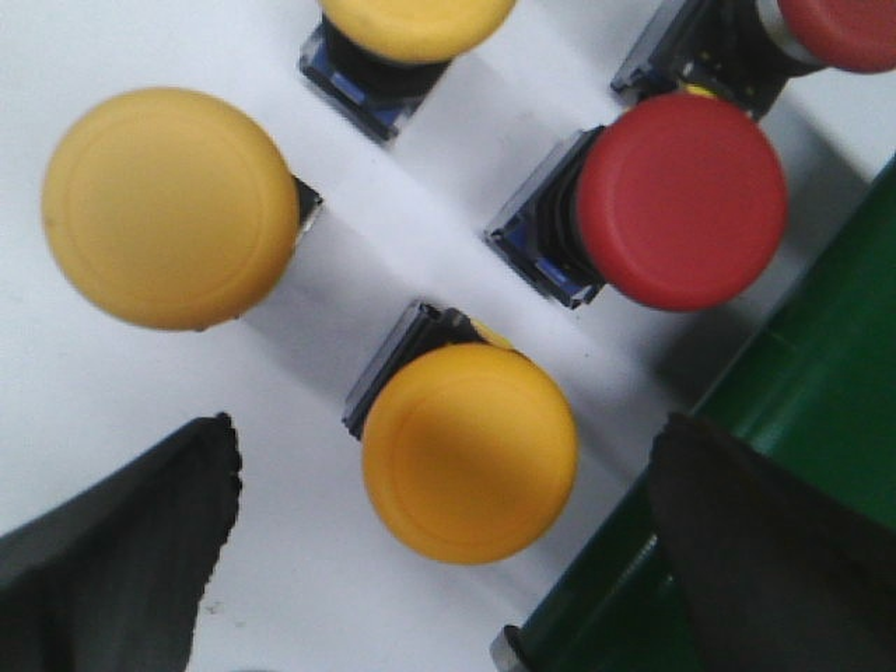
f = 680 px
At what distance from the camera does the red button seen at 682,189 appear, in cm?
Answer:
12.0
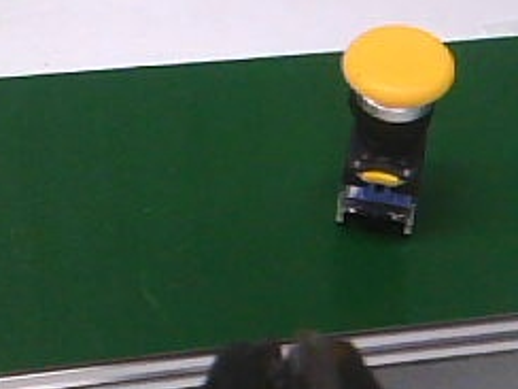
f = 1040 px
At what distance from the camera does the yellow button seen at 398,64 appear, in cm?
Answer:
34.5
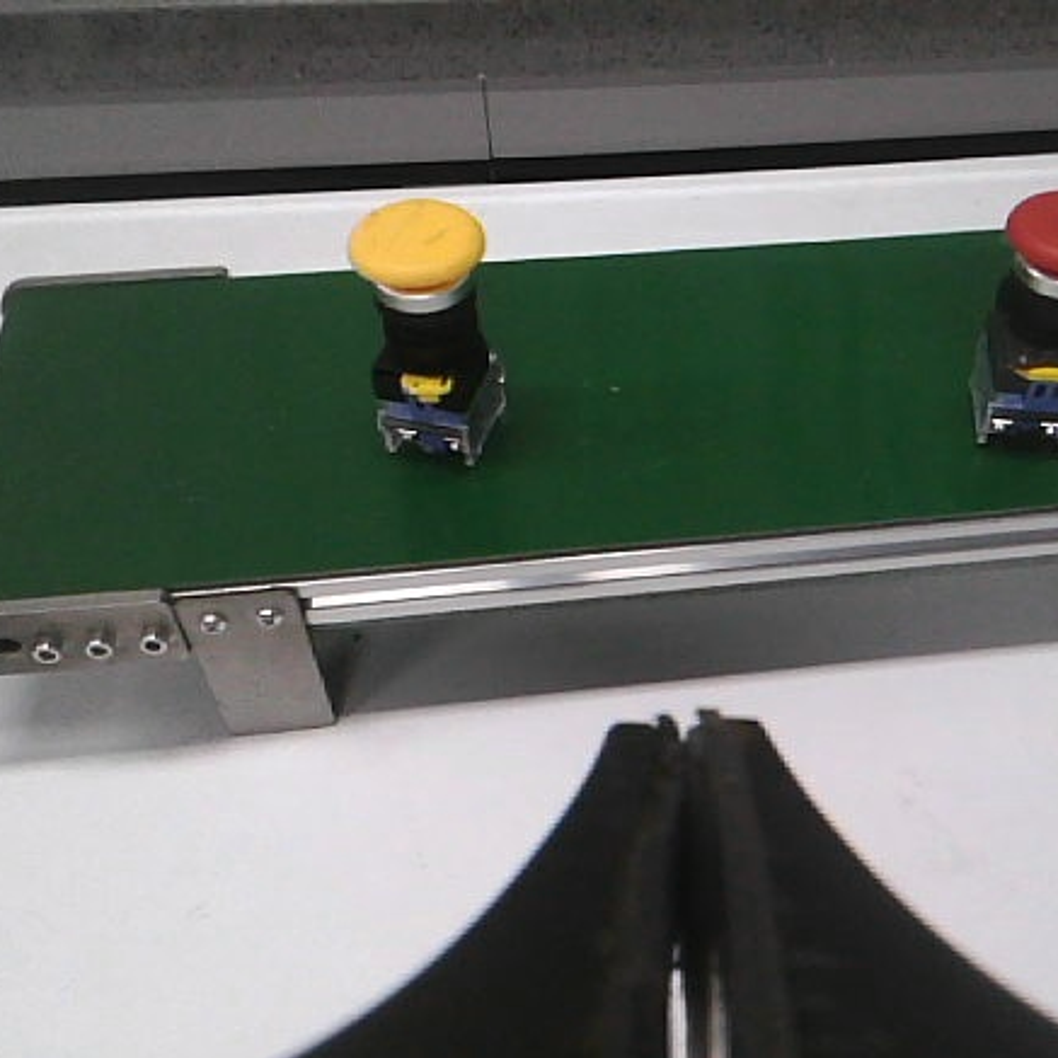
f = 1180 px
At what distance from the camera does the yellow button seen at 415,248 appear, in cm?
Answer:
32.2
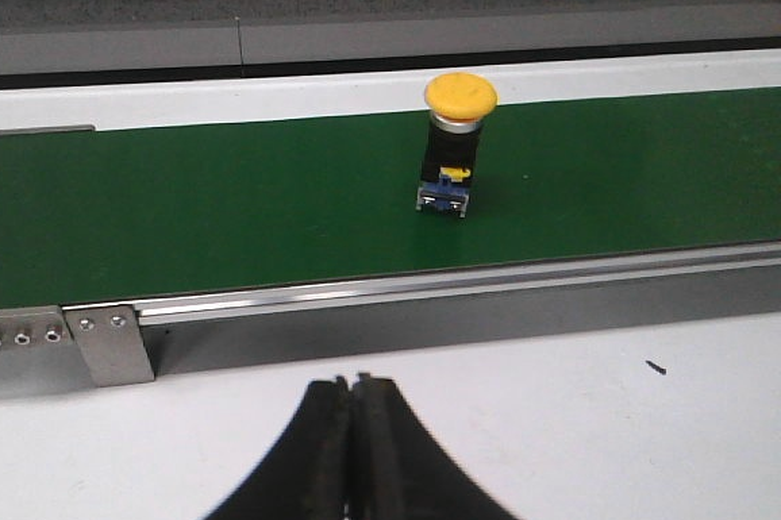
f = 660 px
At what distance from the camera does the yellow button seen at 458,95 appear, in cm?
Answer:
33.5
